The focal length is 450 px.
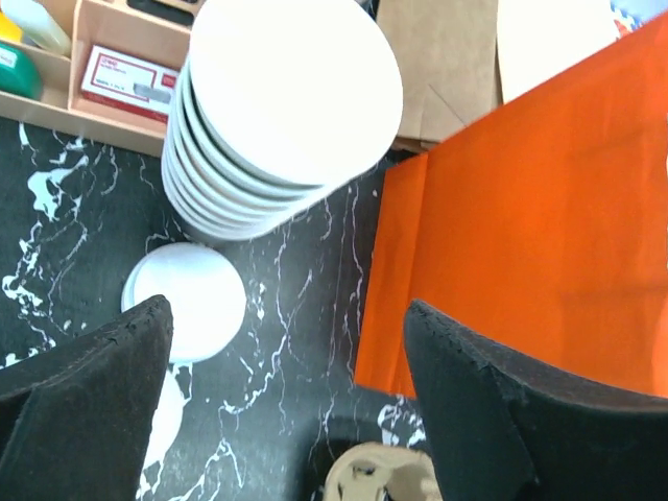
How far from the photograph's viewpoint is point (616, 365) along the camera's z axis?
0.199 meters

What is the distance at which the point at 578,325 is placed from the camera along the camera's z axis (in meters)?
0.220

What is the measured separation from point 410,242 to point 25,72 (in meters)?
0.313

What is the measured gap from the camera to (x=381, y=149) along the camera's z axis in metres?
0.185

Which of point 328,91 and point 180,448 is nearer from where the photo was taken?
point 328,91

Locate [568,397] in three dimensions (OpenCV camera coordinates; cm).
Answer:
(3.6, 2.3, 7.3)

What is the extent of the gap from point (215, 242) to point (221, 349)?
0.274 ft

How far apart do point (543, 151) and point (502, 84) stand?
25.2 cm

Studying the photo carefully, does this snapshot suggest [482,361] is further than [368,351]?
No

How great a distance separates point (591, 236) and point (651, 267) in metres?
0.034

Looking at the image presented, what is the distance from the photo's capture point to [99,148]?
1.154ft

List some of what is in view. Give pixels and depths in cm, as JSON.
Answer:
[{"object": "orange paper bag", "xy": [538, 219], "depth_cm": 25.9}, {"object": "white round lid", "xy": [184, 301], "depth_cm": 32.0}]

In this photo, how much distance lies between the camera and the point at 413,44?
45.1 cm

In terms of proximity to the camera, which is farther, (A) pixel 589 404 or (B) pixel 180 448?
(B) pixel 180 448

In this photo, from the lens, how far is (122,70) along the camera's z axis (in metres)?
0.327

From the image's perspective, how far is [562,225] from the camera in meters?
0.242

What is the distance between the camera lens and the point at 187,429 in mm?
344

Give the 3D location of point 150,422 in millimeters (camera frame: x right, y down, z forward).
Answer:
(-52, 49, 123)
